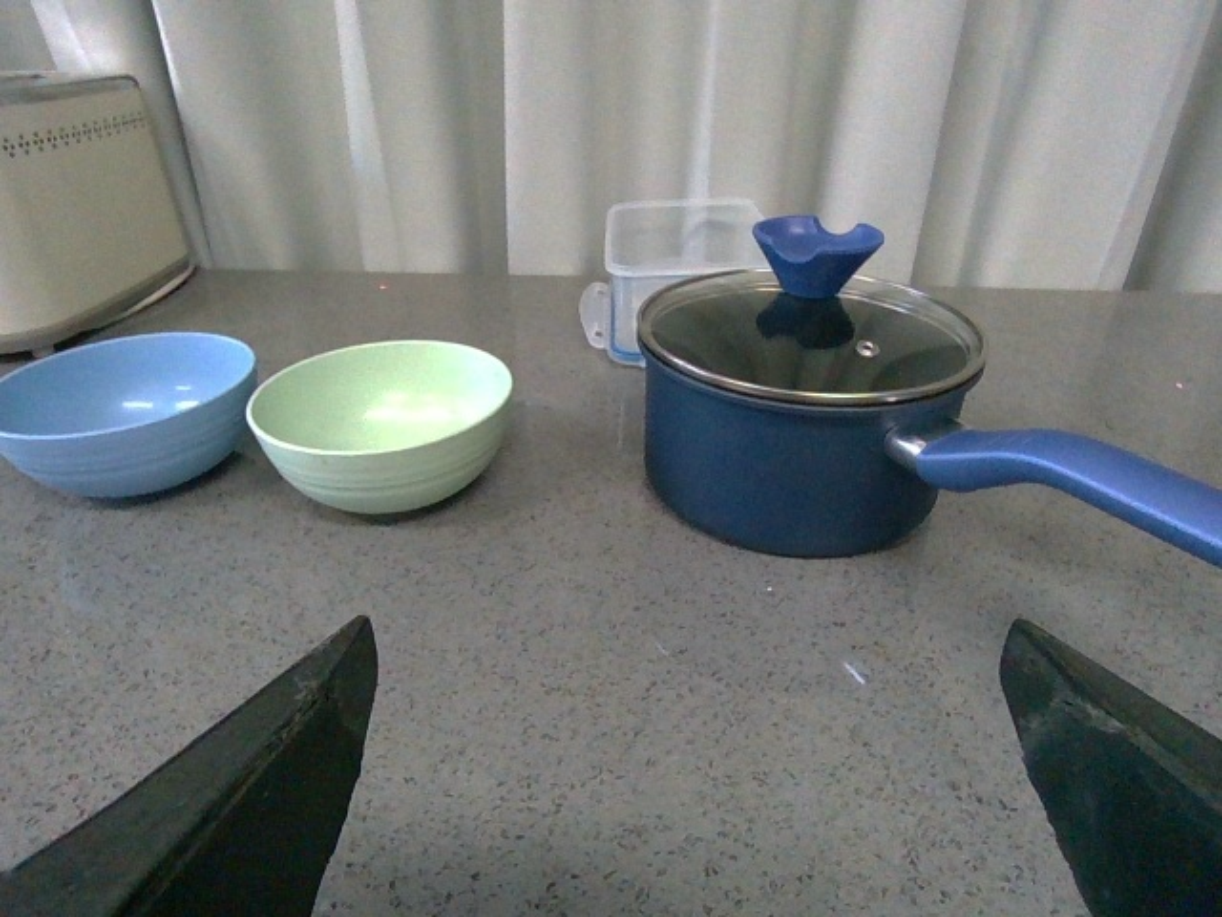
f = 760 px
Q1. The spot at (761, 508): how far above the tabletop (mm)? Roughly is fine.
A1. 28

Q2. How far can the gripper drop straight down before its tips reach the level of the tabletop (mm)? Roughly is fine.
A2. 153

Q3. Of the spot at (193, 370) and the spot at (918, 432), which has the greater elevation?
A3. spot at (918, 432)

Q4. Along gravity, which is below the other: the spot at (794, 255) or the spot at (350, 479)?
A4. spot at (350, 479)

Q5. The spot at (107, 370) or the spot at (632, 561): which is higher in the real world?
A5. spot at (107, 370)

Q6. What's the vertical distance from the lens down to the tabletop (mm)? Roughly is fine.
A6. 224

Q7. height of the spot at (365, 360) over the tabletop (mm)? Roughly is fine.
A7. 50

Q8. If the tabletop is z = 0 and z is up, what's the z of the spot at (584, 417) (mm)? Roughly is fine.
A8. 0

